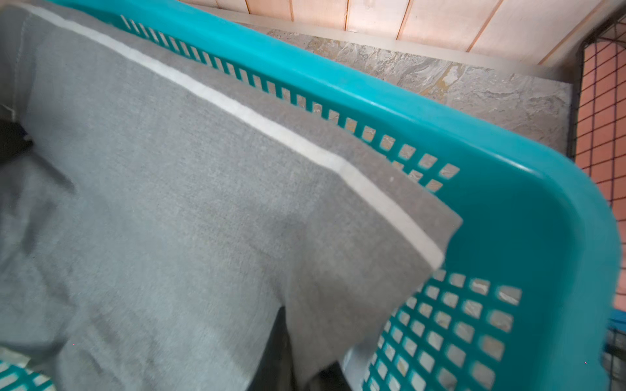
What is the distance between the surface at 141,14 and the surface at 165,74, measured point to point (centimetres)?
5.0
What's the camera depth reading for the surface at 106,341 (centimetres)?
12.7
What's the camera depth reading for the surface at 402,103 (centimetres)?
9.5
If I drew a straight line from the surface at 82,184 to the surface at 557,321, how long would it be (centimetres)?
22.6
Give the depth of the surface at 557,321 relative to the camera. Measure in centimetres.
6.8
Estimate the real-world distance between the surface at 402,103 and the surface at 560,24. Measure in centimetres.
24.7
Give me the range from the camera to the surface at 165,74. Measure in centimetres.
10.5
